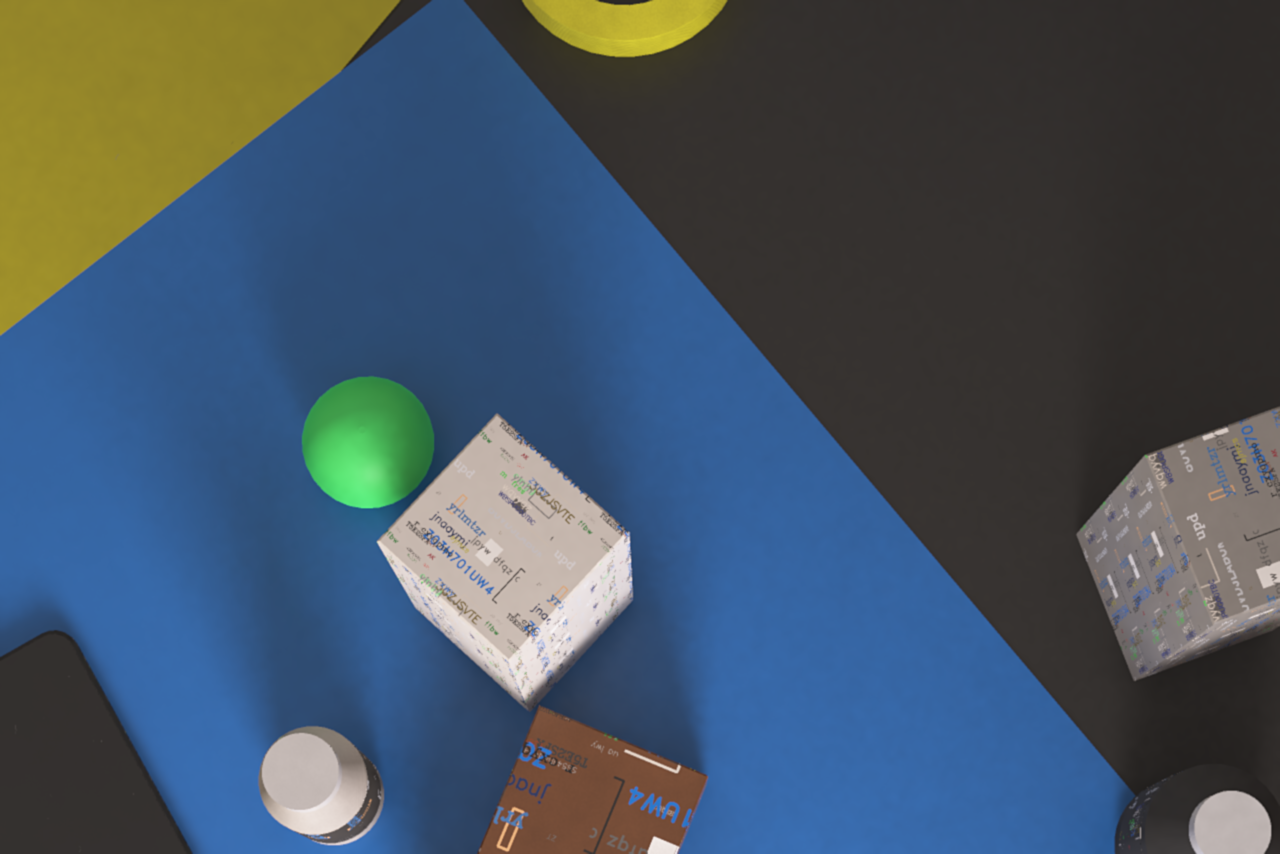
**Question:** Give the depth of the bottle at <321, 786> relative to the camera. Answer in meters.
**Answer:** 1.20m

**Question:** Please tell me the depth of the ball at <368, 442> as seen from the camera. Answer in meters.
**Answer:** 1.30m

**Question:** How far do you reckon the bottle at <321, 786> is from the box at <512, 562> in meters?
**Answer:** 0.13m

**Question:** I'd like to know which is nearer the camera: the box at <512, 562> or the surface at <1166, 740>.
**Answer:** The box at <512, 562>

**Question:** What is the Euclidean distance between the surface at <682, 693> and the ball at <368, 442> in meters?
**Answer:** 0.18m

